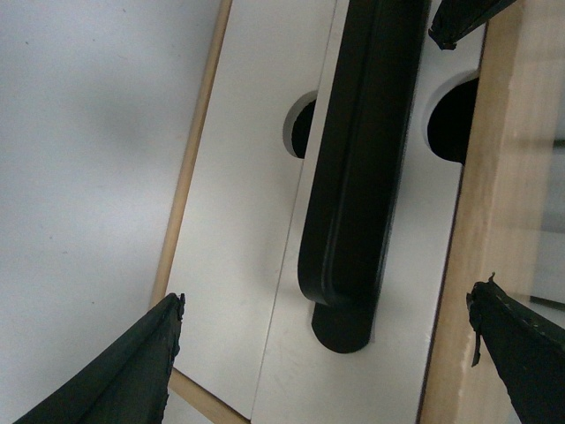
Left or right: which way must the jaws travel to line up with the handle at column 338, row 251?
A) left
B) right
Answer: B) right
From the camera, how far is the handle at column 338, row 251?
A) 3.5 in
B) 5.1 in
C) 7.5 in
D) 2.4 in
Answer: B) 5.1 in
